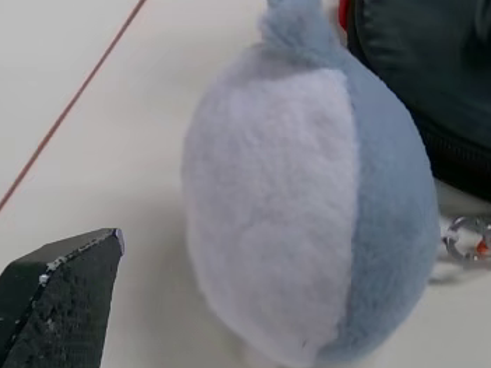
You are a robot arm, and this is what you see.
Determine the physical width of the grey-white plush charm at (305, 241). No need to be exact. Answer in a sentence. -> The breadth of the grey-white plush charm at (305, 241) is about 0.06 m.
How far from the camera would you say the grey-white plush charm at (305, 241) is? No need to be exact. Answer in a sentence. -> The grey-white plush charm at (305, 241) is at a depth of 0.12 m.
